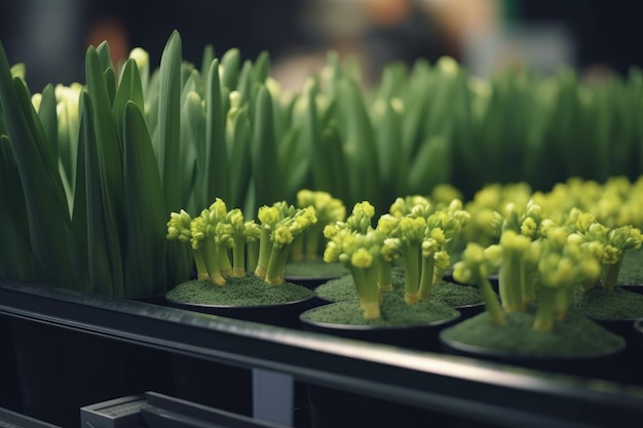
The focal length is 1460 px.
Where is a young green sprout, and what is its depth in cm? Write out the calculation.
Pixel: (358, 255)
Opposite edges: (354, 205), (374, 318)
Span in the image = √((374 - 354)² + (318 - 205)²) = 115 px
Physical span ≈ 7.5 cm
Distance from the camera = focal length × physical span / span in the image = 1460 × 7.5 / 115 = 95.2 cm
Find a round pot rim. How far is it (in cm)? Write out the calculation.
Pixel: (522, 355)
Opposite edges: (440, 339), (622, 349)
Span in the image = √((622 - 440)² + (349 - 339)²) = 182 px
Physical span ≈ 10.8 cm
Distance from the camera = focal length × physical span / span in the image = 1460 × 10.8 / 182 = 86.6 cm
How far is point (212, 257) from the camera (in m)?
1.064
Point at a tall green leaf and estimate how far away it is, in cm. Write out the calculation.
Pixel: (172, 148)
Opposite edges: (172, 33), (176, 281)
Span in the image = √((176 - 172)² + (281 - 33)²) = 248 px
Physical span ≈ 18.8 cm
Distance from the camera = focal length × physical span / span in the image = 1460 × 18.8 / 248 = 110.7 cm
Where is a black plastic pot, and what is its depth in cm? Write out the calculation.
Pixel: (539, 362)
Opposite edges: (443, 350), (613, 366)
Span in the image = √((613 - 443)² + (366 - 350)²) = 171 px
Physical span ≈ 10.0 cm
Distance from the camera = focal length × physical span / span in the image = 1460 × 10.0 / 171 = 85.4 cm
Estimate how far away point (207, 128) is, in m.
1.133
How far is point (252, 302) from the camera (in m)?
1.026
